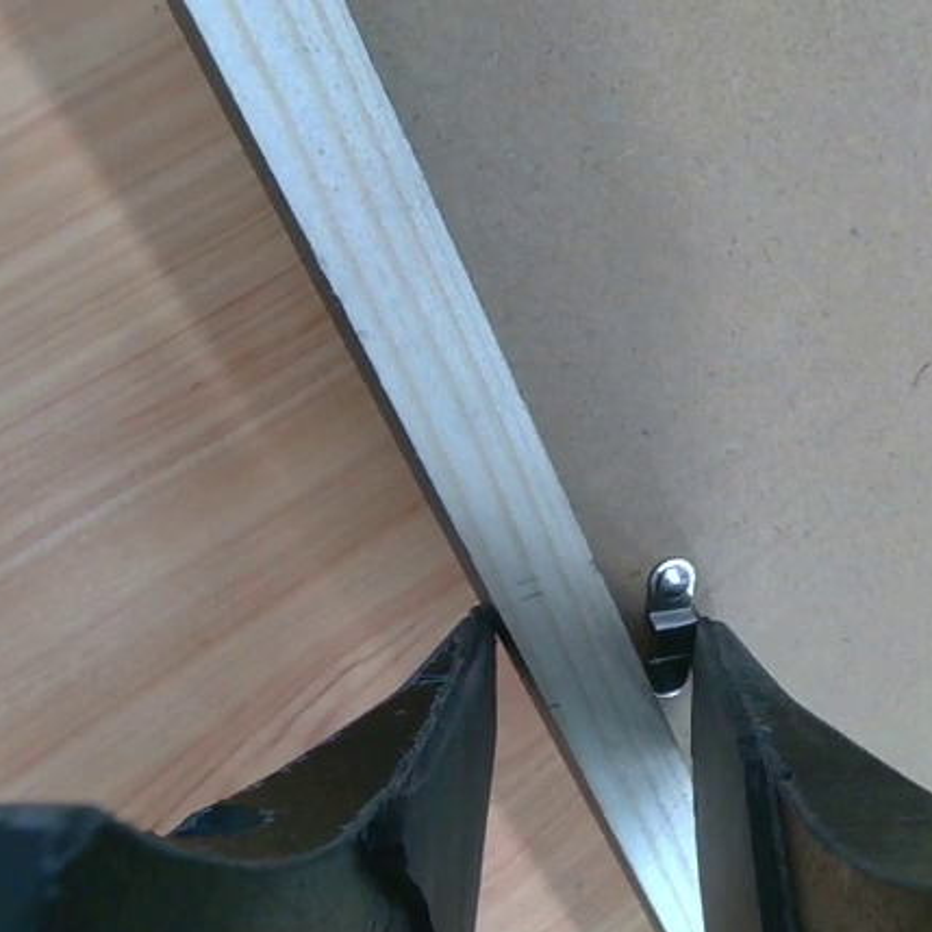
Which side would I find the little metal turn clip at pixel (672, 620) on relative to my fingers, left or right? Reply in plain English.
Relative to the gripper, the little metal turn clip at pixel (672, 620) is on the right.
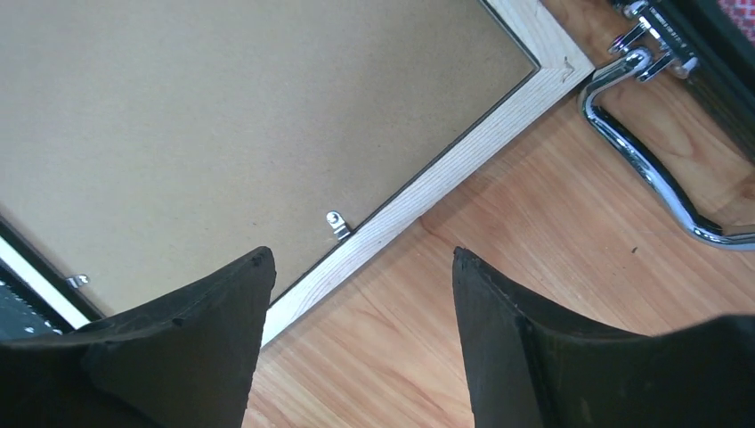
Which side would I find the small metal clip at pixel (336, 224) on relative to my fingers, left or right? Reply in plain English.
Relative to the gripper, the small metal clip at pixel (336, 224) is on the left.
